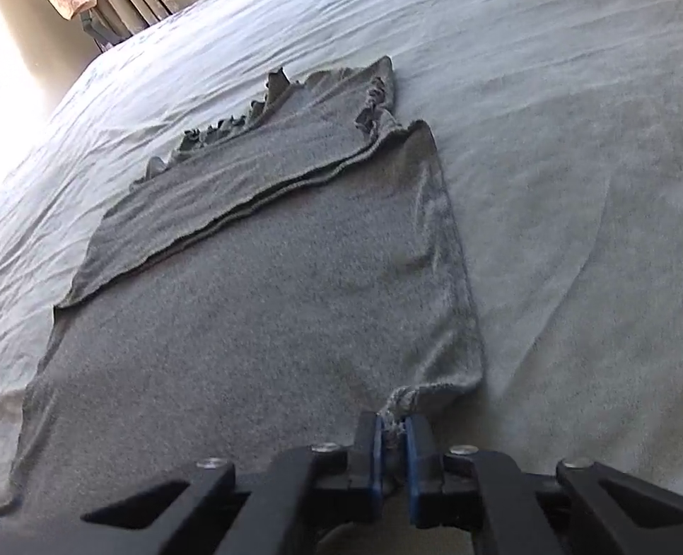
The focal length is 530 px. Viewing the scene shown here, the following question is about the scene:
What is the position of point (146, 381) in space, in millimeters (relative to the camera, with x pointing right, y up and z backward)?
(-127, -65, -318)

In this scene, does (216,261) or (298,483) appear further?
(216,261)

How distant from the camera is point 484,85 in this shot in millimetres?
351

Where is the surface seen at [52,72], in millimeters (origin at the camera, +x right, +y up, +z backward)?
(-1519, 1064, -2288)

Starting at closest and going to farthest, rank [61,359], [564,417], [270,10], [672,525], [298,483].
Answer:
[672,525], [298,483], [564,417], [61,359], [270,10]

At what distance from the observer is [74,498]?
0.919ft

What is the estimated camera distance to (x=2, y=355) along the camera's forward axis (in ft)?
1.59

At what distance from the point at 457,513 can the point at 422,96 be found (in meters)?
0.35

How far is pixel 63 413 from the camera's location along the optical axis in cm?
34.8

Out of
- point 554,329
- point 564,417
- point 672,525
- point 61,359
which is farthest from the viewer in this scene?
point 61,359

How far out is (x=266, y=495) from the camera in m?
0.08

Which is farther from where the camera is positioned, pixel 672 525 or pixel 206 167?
pixel 206 167

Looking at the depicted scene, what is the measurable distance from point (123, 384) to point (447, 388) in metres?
0.23

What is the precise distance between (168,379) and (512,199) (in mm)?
225

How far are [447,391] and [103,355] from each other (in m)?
0.27

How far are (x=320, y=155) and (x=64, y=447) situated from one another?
283mm

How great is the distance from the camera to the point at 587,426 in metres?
0.17

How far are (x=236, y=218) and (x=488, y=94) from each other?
0.665 feet

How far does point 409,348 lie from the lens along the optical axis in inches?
9.24

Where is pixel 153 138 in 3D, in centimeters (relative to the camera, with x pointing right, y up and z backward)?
(-25.9, 19.0, -67.3)

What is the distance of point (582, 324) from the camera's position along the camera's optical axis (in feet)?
0.65

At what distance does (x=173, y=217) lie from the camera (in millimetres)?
441

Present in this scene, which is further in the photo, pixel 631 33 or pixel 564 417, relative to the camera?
pixel 631 33
